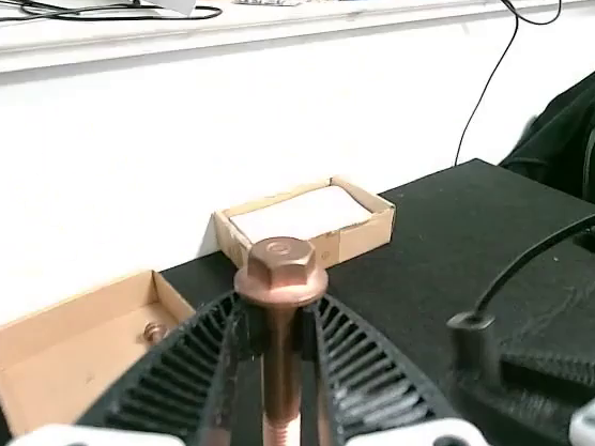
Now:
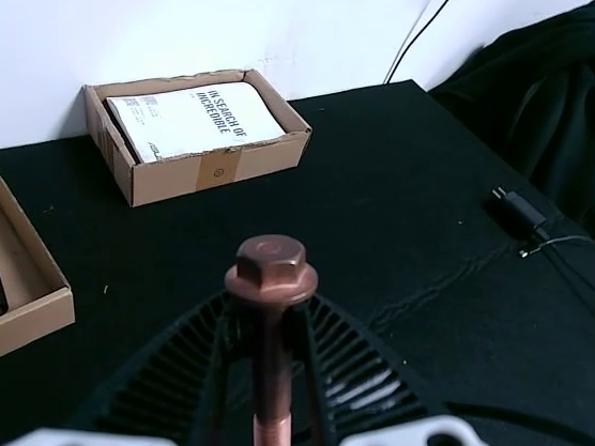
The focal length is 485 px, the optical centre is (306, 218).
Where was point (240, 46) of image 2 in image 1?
[322, 159]
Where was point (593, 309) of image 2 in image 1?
out of view
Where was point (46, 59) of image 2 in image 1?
[187, 197]
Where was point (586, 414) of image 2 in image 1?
out of view
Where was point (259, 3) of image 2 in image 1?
[330, 123]
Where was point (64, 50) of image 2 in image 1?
[198, 188]
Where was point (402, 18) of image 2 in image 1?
[450, 108]
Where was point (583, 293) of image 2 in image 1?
out of view
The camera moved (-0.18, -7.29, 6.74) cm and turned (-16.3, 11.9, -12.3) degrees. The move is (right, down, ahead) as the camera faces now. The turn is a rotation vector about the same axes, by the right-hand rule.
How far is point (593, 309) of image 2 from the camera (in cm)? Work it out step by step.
Same point in image 1: out of view, so can't triangulate
Estimated depth ≈ 49.0 cm
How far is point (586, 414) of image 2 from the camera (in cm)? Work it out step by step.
Same point in image 1: out of view, so can't triangulate
Estimated depth ≈ 40.6 cm
